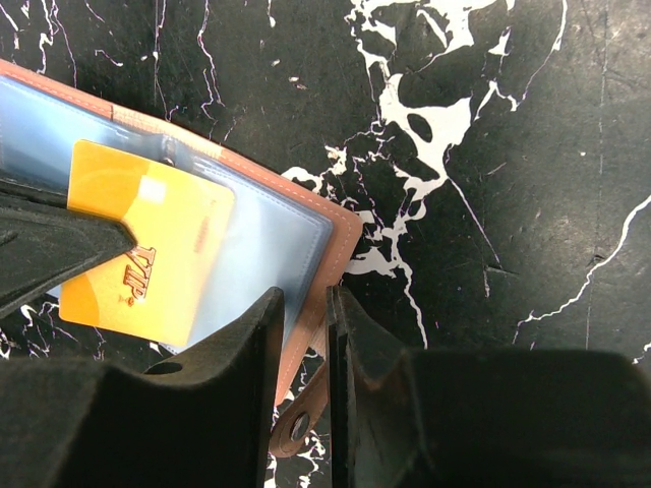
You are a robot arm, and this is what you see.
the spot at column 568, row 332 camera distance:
12.8 centimeters
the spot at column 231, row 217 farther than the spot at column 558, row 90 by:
4.1 centimeters
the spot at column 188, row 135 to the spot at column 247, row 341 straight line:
9.1 centimeters
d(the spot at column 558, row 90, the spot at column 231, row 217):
10.8 centimeters
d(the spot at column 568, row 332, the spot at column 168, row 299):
14.9 centimeters
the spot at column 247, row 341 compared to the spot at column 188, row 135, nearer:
the spot at column 247, row 341
